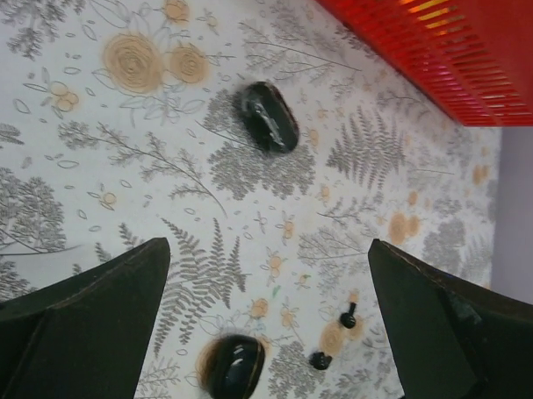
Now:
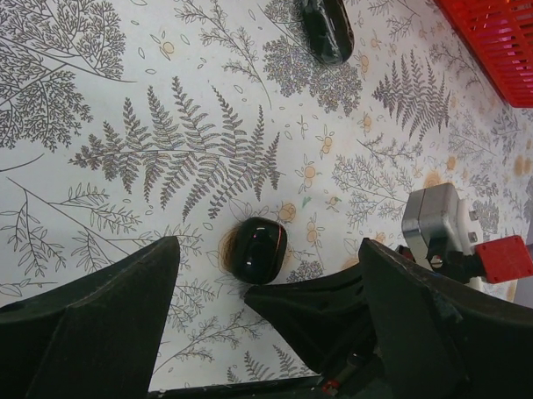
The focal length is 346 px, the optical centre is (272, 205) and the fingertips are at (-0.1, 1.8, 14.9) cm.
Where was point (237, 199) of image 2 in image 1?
[207, 316]
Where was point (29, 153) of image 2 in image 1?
out of view
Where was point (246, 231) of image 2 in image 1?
[224, 354]
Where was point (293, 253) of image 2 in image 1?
[271, 343]
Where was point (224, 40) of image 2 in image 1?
[166, 169]
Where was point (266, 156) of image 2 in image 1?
[229, 264]
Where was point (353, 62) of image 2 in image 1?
[302, 140]
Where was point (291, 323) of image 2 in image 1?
out of view
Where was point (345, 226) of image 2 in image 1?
[318, 298]
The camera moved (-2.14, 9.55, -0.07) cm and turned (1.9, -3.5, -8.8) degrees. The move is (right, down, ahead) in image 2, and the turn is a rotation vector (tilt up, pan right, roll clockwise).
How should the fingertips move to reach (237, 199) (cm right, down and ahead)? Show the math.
Same point in image 1: (207, 316)
Lens distortion: small
With the camera's turn undone = (207, 316) rotated by (-1.9, 3.5, 8.8) degrees = (211, 318)
Disparity in y = 318 − 199 = 119 px
Pixels from centre = 318 − 205 = 113 px
Depth = (focal length × move down − pixels from centre × move ahead) / disparity = (346 × 9.55 − 113 × (-0.07)) / 119 = (3304.3 − (-7.91)) / 119 = 3312.21 / 119 = 27.8 cm
Right of the camera = (x − centre x) × depth / focal length = (237 − 272) × 27.8 / 346 = -2.8 cm
Down from the camera = (y − centre y) × depth / focal length = (199 − 205) × 27.8 / 346 = -0.5 cm
From the fingertips = (right, down, depth) − fingertips = (-2.8, -0.5, 27.8) − (-0.1, 1.8, 14.9) = (-2.7, -2.3, 12.9) cm
Would the fingertips close on that exact spot? no
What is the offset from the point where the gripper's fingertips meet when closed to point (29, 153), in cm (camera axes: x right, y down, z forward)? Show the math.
Same point in image 1: out of view, so can't triangulate
Depth ≈ 19.5 cm
Right of the camera ≈ -13.9 cm
Down from the camera ≈ -3.0 cm
From the fingertips = (right, down, depth) − fingertips = (-13.9, -3.0, 19.5) − (-0.1, 1.8, 14.9) = (-13.8, -4.8, 4.6) cm
Would the fingertips close on that exact spot? no
